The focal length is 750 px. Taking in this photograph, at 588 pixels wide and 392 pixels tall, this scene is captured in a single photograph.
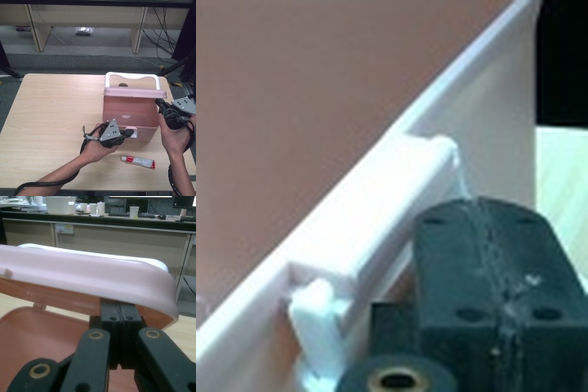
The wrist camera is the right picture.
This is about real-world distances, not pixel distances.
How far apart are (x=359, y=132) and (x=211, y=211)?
0.078 m

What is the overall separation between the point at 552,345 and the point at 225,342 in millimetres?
32

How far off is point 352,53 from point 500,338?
0.161 m

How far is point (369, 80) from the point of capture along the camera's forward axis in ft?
0.737

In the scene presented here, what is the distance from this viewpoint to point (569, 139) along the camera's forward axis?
1.197ft

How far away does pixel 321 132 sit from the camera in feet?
0.801

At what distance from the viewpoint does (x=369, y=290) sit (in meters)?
0.082

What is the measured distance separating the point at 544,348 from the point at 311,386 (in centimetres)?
2.6

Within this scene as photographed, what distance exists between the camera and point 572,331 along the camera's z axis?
0.074m

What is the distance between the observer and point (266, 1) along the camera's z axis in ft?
0.749

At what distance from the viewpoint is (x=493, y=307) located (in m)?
0.077

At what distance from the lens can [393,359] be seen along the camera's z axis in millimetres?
72

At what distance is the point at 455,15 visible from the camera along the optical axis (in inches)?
7.91

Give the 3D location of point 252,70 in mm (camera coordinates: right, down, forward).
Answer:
(-45, -41, 244)

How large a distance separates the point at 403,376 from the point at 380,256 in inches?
0.67

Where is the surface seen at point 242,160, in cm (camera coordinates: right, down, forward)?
(-5.2, -1.3, 26.6)

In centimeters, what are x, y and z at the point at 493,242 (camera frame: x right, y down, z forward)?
(1.3, 0.6, 9.1)
